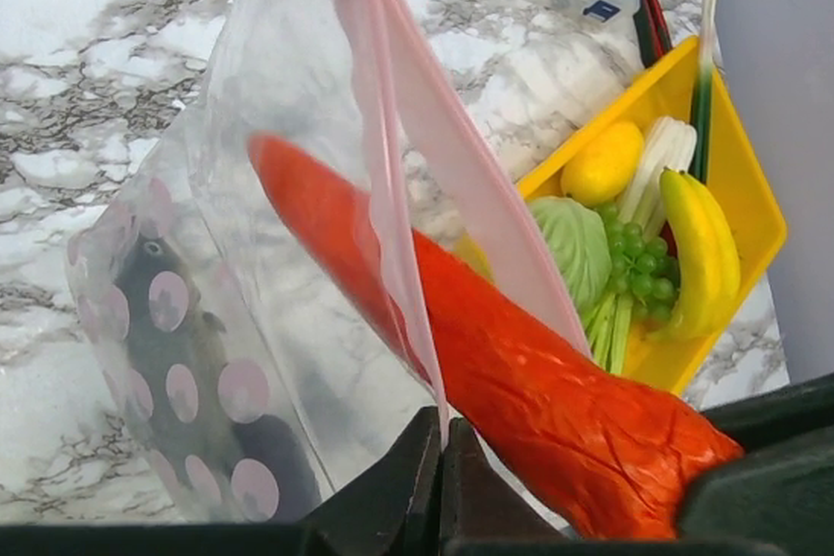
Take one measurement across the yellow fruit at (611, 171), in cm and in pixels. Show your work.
Actual span ≈ 5.2 cm
Opposite edges: (586, 146), (626, 186)
Span in the image = √((626 − 586)² + (186 − 146)²) = 57 px
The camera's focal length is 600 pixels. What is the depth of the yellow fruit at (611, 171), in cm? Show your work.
Distance = focal length × actual span / span in the image = 600 × 5.2 / 57 = 54.7 cm
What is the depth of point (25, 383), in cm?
32.8
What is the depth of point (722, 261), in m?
0.54
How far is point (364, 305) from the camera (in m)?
0.14
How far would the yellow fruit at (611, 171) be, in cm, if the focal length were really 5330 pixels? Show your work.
Distance = focal length × actual span / span in the image = 5330 × 5.2 / 57 = 486.2 cm
